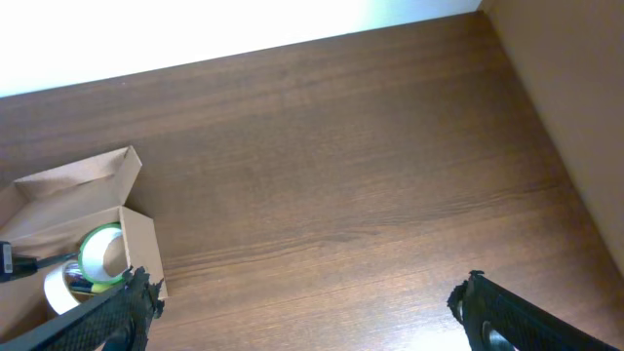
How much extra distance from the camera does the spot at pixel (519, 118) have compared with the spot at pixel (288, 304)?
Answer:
Estimated 4.6 inches.
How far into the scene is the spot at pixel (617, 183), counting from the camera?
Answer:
About 19.7 inches.
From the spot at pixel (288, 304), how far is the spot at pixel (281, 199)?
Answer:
Somewhere around 6.8 inches.
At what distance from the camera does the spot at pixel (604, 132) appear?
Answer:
Somewhere near 19.9 inches.
